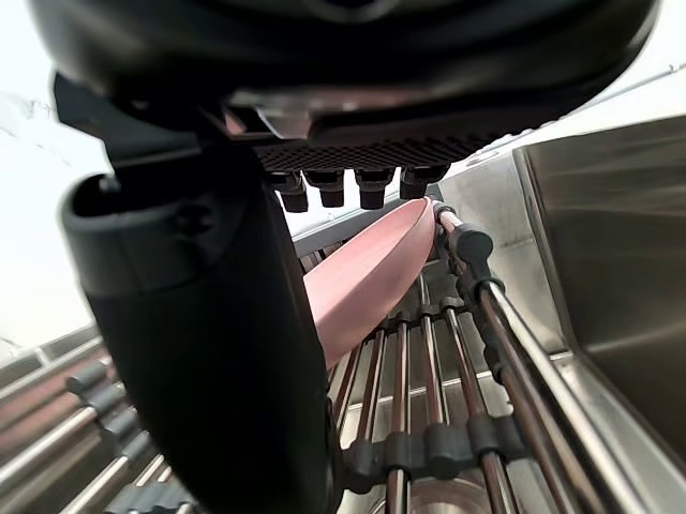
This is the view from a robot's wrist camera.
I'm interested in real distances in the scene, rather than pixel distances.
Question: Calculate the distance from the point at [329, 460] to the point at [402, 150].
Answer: 7.9cm.

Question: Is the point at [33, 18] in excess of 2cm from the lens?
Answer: Yes.

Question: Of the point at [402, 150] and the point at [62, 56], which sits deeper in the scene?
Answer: The point at [402, 150].

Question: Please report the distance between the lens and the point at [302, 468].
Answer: 6.9cm.

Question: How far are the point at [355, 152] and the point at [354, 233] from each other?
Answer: 38.9cm.

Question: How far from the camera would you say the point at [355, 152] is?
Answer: 6.6cm.

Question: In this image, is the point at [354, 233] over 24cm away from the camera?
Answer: Yes.

